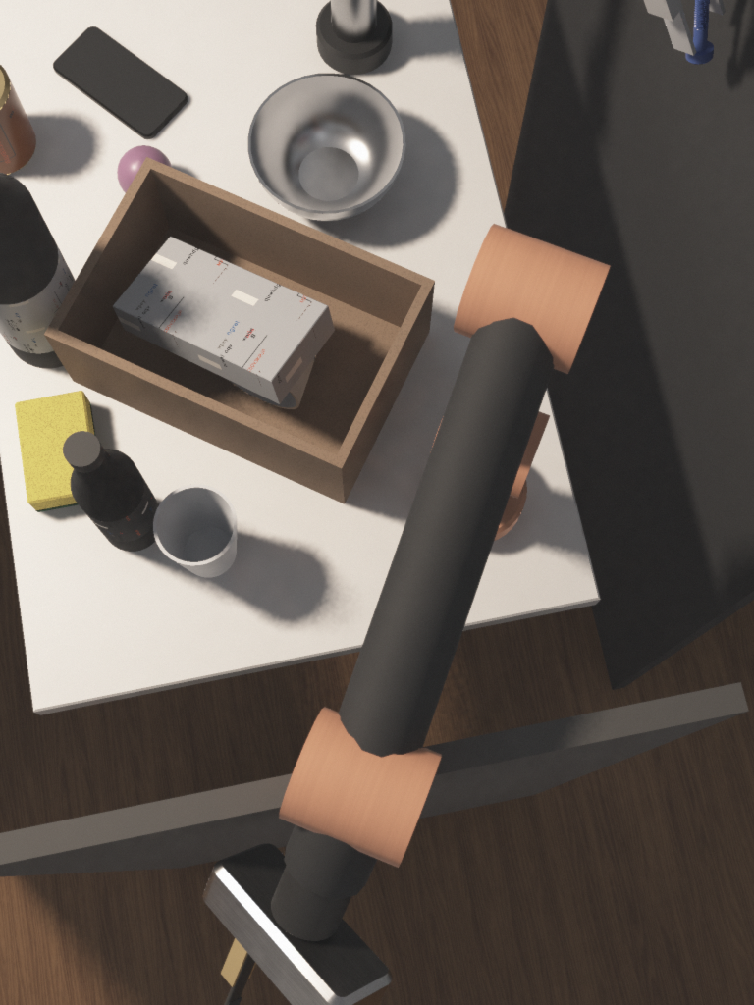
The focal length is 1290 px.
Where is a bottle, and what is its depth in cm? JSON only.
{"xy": [111, 492], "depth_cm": 109.1}
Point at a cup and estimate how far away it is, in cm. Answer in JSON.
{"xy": [197, 529], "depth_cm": 124.7}
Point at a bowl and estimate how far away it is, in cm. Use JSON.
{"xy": [326, 145], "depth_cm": 135.8}
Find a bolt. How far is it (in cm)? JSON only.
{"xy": [701, 34], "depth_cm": 107.2}
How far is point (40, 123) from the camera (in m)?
1.369
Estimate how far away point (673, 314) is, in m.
1.408
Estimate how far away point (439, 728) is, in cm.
207.9
